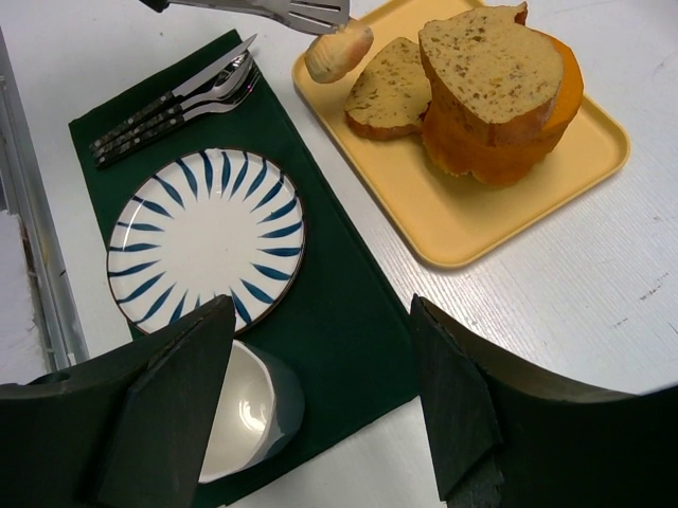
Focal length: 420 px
1. Quick one: depth of the yellow tray at (x=445, y=212)?
A: 9.7 inches
B: 15.3 inches
B
2. What distance is the bread at (x=339, y=51) from the camera at?
A: 14.6 inches
B: 54.2 inches
C: 28.1 inches
A
3. Distance of the green-speckled slice at (x=390, y=90) from the lens?
A: 16.5 inches
B: 30.8 inches
A
4. distance from camera to the surface at (x=207, y=75)?
A: 26.7 inches
B: 18.9 inches
B
5. How far off is the tall orange-crusted loaf chunk at (x=498, y=95) from whoever took this picture?
A: 11.5 inches
B: 2.7 inches
C: 4.3 inches
D: 7.0 inches
A
6. In terms of distance to the camera, which is greater: the surface at (x=400, y=189) or the surface at (x=384, y=356)?
A: the surface at (x=384, y=356)
B: the surface at (x=400, y=189)
B
7. how far apart the yellow tray at (x=445, y=212) and the bread at (x=339, y=51)
A: 3.2 inches
B: 1.5 inches
C: 6.9 inches
C
